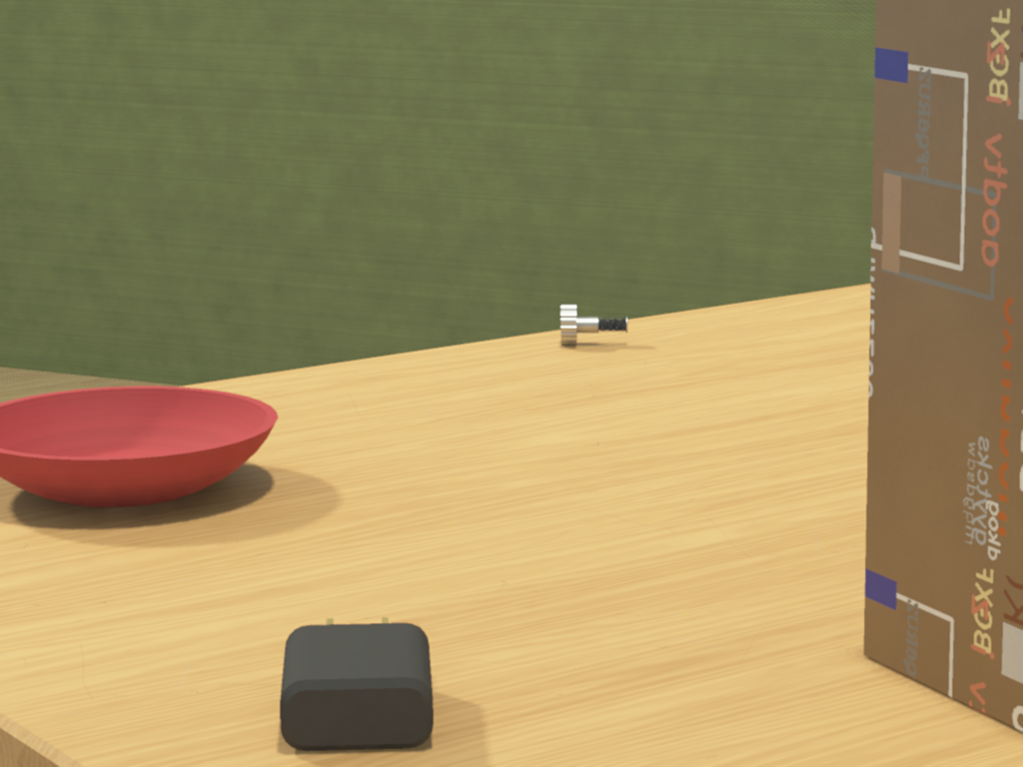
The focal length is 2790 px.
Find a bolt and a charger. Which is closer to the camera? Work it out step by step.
Bolt: at (584, 325), depth ≈ 98.5 cm
Charger: at (357, 687), depth ≈ 58.2 cm
Comparison: 58.2 < 98.5
Closer: charger
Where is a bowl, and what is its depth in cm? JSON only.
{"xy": [128, 434], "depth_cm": 82.9}
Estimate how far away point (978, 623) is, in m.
0.601
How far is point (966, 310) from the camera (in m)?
0.593
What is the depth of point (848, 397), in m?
0.904
